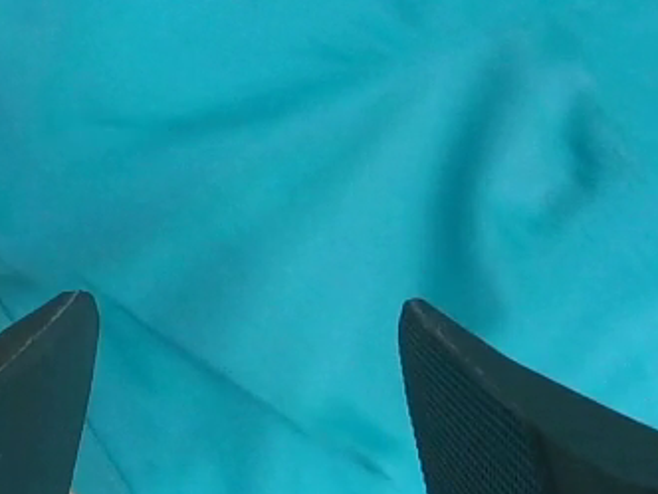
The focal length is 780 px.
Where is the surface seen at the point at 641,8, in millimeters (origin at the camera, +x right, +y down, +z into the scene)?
(101, -77, 260)

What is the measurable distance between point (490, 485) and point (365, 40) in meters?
0.160

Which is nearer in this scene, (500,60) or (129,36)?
(129,36)

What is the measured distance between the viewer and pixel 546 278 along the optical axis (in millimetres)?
273

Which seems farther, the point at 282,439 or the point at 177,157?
the point at 282,439

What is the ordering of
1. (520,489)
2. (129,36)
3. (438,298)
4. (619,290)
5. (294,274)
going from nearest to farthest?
(520,489) < (129,36) < (294,274) < (438,298) < (619,290)

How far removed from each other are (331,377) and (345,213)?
0.053m

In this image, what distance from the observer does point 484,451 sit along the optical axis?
9.7cm

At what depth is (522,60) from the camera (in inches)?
9.78

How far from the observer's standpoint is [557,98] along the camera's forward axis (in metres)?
0.258

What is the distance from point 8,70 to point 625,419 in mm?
168

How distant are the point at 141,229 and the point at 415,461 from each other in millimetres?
126

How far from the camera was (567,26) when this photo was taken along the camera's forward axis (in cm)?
25.1

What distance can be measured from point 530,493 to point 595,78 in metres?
0.207

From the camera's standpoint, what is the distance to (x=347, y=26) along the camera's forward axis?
22.5 cm

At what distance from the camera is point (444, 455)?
11.5 cm

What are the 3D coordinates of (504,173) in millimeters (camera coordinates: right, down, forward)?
(56, -24, 258)

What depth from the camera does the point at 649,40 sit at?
26.5 centimetres

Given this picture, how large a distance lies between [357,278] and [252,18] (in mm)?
87

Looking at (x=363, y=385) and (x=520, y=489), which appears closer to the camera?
(x=520, y=489)

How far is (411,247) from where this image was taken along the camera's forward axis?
0.832 ft

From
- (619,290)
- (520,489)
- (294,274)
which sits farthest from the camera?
(619,290)

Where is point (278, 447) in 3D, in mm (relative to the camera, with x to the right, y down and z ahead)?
(-17, 64, 250)
